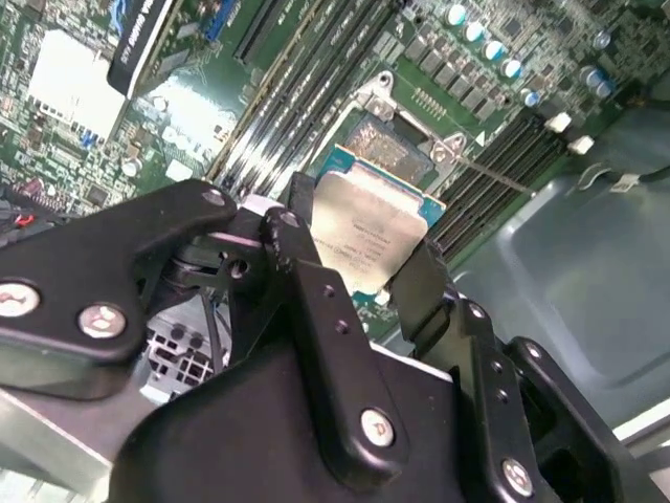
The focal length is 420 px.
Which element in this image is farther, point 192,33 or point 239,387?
point 192,33

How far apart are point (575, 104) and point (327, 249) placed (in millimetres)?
180

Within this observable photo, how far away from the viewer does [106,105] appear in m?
0.226

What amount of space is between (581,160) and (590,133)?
0.016 m

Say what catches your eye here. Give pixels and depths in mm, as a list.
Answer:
- cpu (366, 232): 145 mm

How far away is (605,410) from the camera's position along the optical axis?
0.153 meters

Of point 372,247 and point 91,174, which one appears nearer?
point 372,247

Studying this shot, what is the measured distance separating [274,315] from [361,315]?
0.228 m

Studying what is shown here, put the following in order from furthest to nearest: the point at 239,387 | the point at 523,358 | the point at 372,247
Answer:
the point at 372,247 → the point at 523,358 → the point at 239,387

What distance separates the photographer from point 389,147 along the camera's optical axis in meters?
0.240

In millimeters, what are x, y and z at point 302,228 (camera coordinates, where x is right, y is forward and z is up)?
(-8, 111, 5)

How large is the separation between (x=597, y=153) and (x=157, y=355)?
331mm

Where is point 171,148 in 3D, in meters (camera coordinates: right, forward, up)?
(-0.097, 0.246, 0.060)

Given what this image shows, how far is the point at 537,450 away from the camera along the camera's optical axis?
97 millimetres

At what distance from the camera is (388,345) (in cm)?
31.5

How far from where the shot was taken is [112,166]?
0.251 metres

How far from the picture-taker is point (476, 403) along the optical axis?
3.14 inches

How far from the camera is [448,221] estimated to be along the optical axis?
26.7 cm
